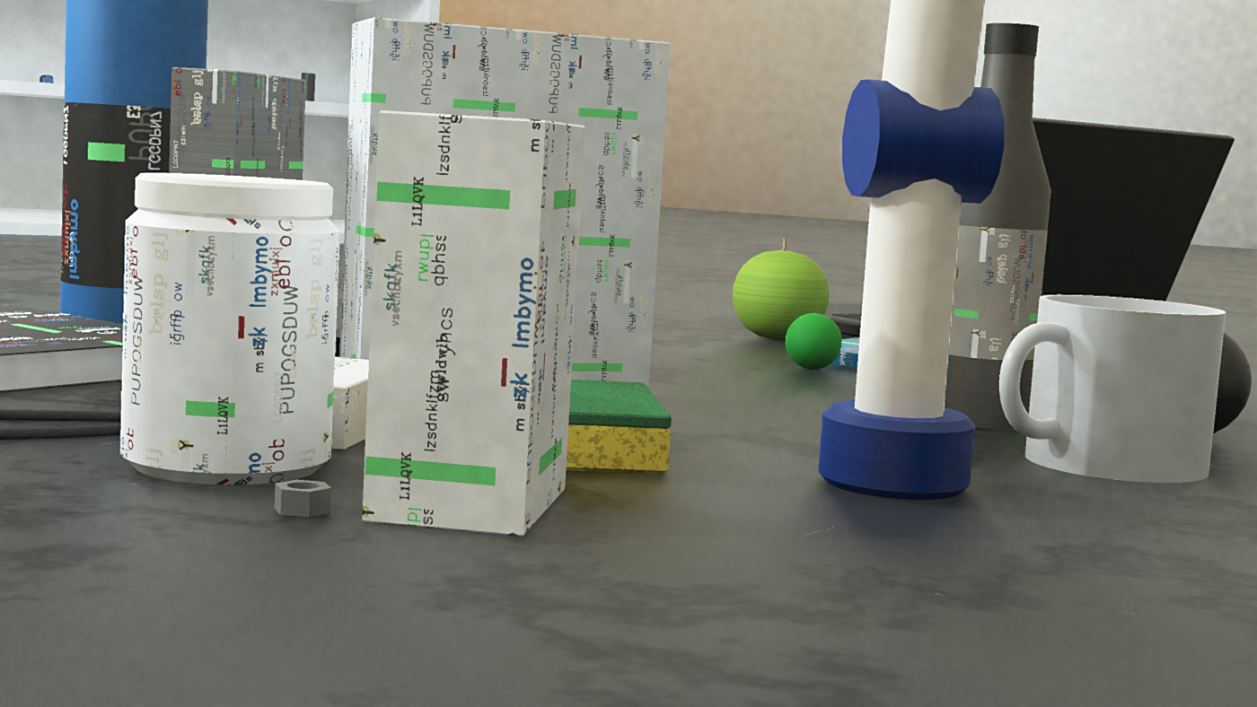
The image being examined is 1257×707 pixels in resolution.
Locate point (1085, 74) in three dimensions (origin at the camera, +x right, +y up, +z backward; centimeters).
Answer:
(113.1, 69.2, -407.5)

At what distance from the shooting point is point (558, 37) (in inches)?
35.31

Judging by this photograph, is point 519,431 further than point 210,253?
No

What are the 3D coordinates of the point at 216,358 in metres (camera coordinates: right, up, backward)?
(-0.166, -0.002, -0.664)

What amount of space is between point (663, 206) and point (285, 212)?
3789mm

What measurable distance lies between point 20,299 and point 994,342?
0.782 metres

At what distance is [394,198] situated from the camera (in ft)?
2.002

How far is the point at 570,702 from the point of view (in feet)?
1.437

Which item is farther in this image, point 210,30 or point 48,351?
point 210,30

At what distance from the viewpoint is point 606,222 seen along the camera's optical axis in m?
0.921

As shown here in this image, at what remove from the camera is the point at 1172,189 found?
144.4 centimetres

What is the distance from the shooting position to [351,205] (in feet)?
3.000

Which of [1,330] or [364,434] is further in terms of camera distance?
[1,330]

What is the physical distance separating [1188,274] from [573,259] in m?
2.202

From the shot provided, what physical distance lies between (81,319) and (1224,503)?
678 mm

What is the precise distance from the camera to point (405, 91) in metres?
0.873

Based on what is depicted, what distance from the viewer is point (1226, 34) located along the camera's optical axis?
3.969 metres
